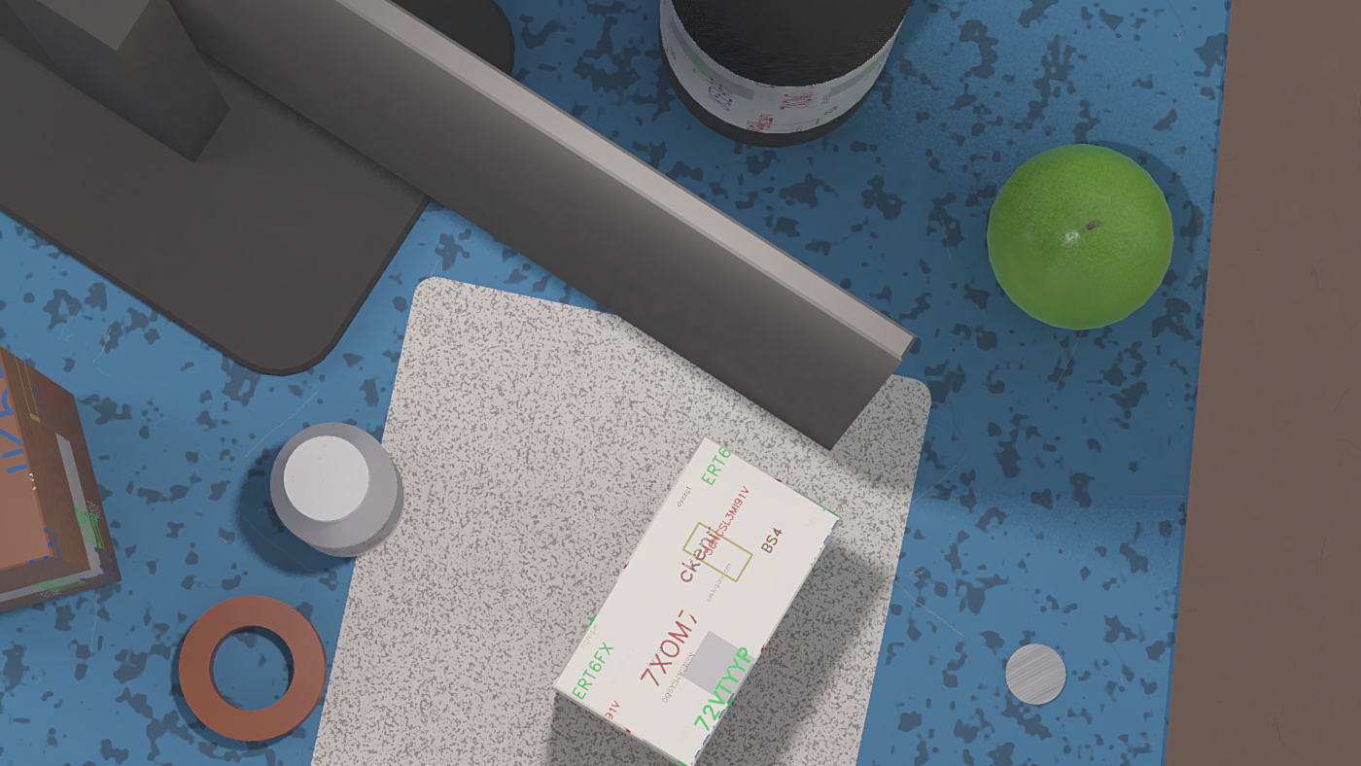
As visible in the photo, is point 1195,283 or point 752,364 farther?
point 1195,283

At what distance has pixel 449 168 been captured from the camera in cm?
139.3

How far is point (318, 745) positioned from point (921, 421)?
0.26m

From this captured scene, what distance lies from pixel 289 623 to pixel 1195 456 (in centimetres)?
107.0

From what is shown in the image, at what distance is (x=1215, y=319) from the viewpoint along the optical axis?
260.4 cm

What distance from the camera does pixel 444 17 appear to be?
1659 millimetres

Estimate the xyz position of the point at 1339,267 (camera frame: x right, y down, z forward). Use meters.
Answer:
(0.396, -0.069, 2.608)

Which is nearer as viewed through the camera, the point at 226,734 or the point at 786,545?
the point at 786,545

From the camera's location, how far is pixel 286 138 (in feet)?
5.43

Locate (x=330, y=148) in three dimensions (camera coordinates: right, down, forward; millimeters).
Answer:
(-134, -89, 1654)

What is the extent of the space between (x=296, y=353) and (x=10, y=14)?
0.17 metres

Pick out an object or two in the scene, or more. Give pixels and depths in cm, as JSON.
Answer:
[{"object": "bottle", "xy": [337, 489], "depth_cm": 153.1}, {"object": "box", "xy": [696, 603], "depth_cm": 149.2}]

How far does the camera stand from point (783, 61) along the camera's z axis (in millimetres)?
1459

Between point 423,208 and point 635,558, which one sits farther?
point 423,208

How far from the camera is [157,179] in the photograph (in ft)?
5.42

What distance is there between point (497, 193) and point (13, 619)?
365mm

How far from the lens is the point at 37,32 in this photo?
1510 mm

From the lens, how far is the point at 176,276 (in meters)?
1.65
